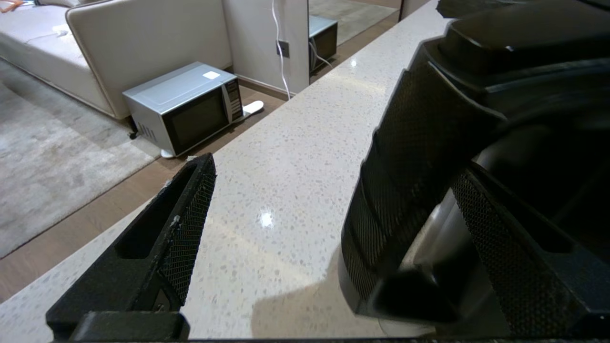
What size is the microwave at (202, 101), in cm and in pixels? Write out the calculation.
Actual size ~ 54.9 cm
Opposite edges: (138, 129), (238, 86)
Apparent size = sqrt((238 - 138)**2 + (129 - 86)**2) = 109 px
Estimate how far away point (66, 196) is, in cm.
135.1
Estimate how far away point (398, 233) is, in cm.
9.3
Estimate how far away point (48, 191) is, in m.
1.369
